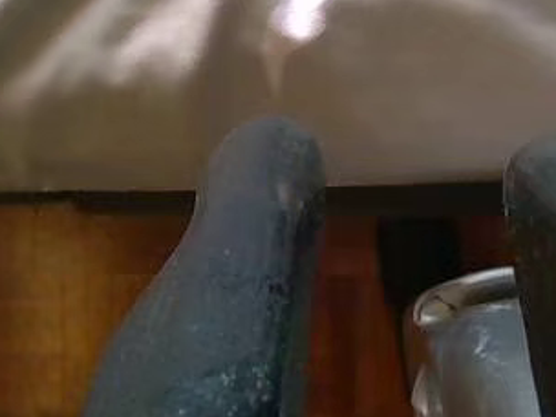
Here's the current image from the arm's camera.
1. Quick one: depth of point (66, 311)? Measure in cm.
72.6 cm
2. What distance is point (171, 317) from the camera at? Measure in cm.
6.4 cm
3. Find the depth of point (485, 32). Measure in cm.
19.6 cm
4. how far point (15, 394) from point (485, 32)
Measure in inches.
26.5 in
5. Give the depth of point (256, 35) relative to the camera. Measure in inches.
8.0 in
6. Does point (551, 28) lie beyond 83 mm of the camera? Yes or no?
yes
